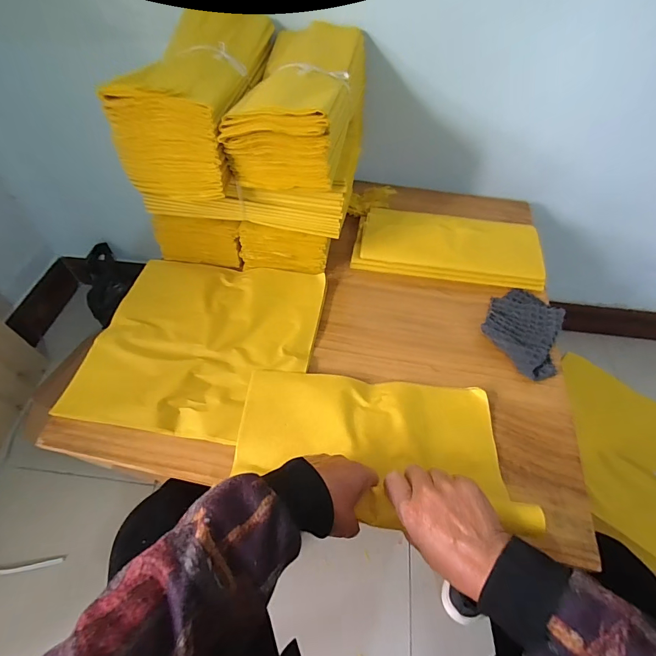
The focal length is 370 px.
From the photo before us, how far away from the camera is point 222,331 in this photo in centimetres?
55.4

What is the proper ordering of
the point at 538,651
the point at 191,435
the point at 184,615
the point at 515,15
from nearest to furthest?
1. the point at 184,615
2. the point at 538,651
3. the point at 191,435
4. the point at 515,15

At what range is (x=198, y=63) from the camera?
47.7 centimetres

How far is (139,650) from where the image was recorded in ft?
0.709

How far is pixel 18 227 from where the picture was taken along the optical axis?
1007 mm

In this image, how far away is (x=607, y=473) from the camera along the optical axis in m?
0.715

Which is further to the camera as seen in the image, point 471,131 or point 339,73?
point 471,131

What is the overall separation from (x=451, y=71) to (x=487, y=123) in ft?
0.556

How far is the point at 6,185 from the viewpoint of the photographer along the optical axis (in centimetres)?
97.0

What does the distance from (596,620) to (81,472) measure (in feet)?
3.273

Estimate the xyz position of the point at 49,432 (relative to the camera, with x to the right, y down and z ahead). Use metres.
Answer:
(-0.352, 0.132, 0.465)

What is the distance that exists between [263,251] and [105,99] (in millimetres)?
274

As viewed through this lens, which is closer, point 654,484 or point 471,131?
point 654,484

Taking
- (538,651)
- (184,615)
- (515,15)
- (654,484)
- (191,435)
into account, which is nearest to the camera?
(184,615)

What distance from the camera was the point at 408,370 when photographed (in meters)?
0.528

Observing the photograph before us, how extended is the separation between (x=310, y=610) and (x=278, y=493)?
601 millimetres

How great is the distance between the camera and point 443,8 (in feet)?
2.997

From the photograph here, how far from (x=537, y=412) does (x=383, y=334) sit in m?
0.231

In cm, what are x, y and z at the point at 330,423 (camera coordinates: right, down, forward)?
(0.3, 11.7, 45.3)

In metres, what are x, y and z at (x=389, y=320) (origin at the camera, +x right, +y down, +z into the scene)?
(0.098, -0.012, 0.586)

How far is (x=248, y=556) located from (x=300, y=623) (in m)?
0.598

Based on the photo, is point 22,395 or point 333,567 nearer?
point 333,567

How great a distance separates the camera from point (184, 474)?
444 millimetres
